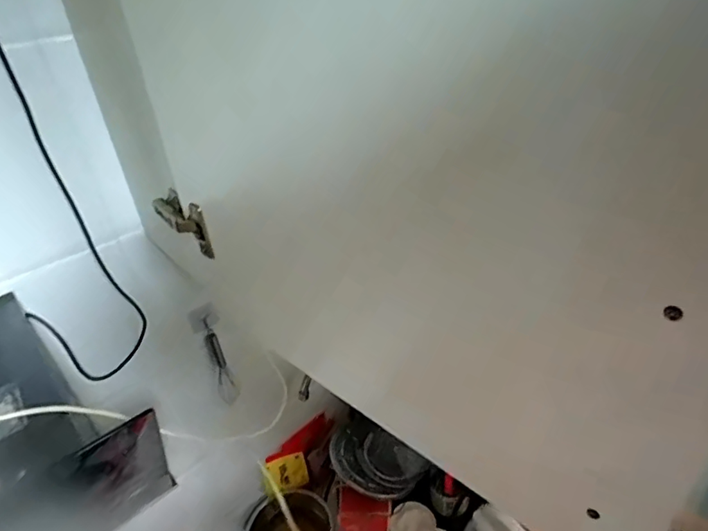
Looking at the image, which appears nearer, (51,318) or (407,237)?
(407,237)

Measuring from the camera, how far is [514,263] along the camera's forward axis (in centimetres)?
53.2

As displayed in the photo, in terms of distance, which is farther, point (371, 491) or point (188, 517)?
point (188, 517)

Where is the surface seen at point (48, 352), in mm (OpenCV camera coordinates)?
(-486, 139, 764)

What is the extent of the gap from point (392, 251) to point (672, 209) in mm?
293

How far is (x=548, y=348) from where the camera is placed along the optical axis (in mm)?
612

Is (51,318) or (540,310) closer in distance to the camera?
(540,310)

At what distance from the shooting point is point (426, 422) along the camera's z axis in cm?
73.0

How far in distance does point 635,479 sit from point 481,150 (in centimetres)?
52.2

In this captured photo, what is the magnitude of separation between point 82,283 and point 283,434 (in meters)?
0.758

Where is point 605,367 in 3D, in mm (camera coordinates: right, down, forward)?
(310, 125, 591)

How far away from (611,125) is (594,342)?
344mm

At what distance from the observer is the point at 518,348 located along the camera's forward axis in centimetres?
62.9

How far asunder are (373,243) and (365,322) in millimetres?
150

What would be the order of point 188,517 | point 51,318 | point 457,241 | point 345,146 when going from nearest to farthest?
point 345,146, point 457,241, point 51,318, point 188,517

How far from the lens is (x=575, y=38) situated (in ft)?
0.674

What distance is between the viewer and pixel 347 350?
731 millimetres

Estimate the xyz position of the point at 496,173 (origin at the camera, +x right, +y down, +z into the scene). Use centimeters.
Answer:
(12.3, -7.9, 41.3)

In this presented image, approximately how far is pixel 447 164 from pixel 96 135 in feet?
1.730

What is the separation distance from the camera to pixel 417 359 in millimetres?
697

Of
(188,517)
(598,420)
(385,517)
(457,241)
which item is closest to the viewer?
(457,241)

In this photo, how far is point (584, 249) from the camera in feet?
1.577

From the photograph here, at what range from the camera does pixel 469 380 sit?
2.241 feet
